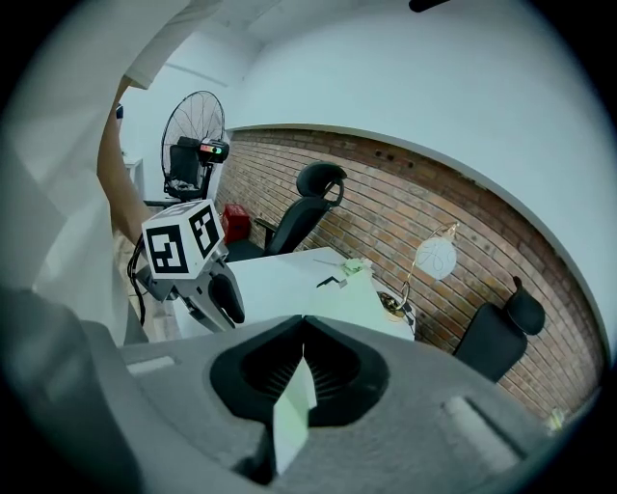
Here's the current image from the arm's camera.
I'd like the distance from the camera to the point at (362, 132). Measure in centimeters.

around 62.3 centimeters

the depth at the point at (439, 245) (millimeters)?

around 336 millimeters

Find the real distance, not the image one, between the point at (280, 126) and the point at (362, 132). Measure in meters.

around 0.777 meters

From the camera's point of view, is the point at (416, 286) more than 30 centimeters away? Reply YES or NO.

YES

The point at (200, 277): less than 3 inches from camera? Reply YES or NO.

NO

